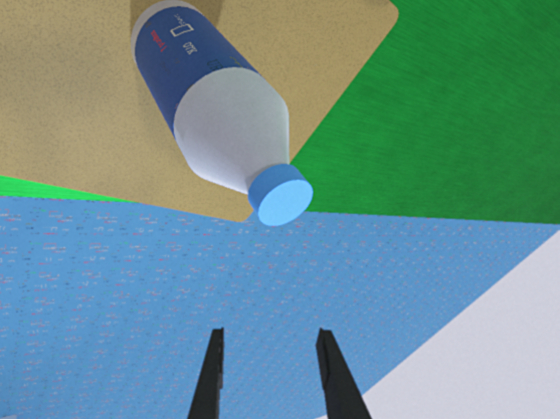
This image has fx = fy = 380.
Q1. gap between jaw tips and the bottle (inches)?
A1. Approximately 4.9 inches

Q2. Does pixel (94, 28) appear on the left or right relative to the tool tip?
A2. Left

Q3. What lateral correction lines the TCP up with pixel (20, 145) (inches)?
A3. Left 7.6 inches

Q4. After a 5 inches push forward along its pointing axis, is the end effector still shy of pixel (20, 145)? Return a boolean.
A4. True

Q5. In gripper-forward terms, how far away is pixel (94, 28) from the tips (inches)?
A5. Approximately 9.4 inches

